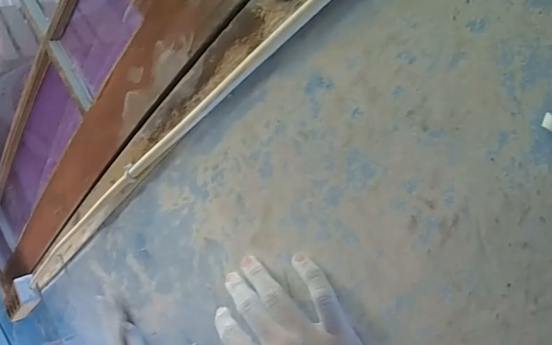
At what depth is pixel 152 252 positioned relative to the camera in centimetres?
43.7

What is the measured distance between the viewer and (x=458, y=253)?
0.24 m

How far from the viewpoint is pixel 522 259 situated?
213 millimetres

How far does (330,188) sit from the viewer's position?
0.29 m

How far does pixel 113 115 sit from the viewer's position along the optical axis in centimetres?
41.6

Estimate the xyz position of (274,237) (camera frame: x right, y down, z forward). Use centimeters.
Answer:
(-0.1, 5.1, 33.0)

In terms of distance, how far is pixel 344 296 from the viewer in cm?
29.7

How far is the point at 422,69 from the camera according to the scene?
0.23 metres

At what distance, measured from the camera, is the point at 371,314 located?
0.940 ft

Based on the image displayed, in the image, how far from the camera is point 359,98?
263 millimetres

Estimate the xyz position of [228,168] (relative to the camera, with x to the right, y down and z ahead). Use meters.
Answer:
(-0.038, -0.003, 0.343)
